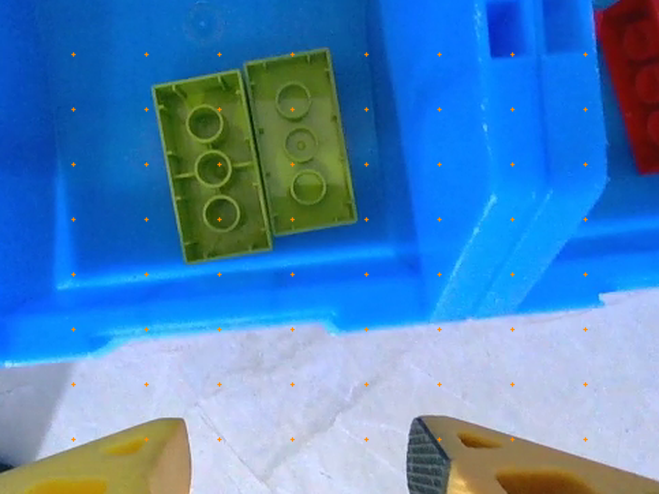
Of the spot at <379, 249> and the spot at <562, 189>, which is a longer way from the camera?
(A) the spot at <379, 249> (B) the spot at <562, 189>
A
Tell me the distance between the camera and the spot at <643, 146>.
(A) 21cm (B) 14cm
A
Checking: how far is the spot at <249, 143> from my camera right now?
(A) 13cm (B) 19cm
B
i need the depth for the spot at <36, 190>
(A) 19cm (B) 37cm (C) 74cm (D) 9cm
A
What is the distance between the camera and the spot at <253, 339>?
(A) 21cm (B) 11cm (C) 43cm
A
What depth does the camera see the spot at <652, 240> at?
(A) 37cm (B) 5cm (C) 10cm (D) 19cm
D
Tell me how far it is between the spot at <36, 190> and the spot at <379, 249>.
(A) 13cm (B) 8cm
A
